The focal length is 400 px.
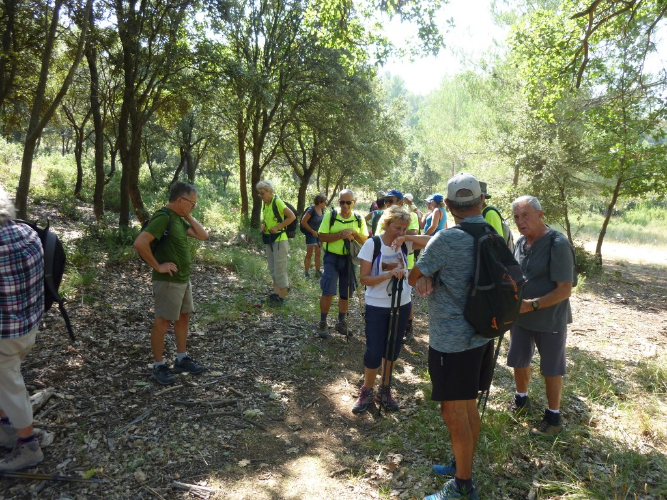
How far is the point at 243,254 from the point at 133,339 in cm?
548

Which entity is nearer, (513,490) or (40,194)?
(513,490)

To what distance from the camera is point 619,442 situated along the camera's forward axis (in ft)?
11.6

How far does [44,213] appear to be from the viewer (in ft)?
40.0

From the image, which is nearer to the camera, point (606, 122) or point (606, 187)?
point (606, 122)

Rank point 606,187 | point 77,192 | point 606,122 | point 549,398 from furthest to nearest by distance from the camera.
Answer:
point 77,192, point 606,187, point 606,122, point 549,398

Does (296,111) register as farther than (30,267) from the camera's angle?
Yes

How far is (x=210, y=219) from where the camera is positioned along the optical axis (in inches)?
617

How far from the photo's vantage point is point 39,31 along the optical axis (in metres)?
7.95

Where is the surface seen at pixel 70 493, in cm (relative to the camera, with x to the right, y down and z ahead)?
(-184, 170, 279)

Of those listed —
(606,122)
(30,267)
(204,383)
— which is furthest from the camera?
(606,122)

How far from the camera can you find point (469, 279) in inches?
101

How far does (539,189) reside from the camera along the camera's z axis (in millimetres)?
14414

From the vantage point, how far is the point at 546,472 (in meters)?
3.16

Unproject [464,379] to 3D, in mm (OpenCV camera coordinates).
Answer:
(861, 848, 2625)

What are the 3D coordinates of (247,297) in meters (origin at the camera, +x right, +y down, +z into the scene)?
(-1.61, 0.90, 7.54)

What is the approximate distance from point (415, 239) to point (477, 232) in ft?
4.62

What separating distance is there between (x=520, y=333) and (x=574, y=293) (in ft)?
25.2

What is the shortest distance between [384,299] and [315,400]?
4.68ft

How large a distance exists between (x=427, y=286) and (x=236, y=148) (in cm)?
2007

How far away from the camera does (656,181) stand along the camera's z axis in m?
11.3

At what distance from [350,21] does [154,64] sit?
4304 millimetres

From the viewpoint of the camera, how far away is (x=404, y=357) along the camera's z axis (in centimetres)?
550
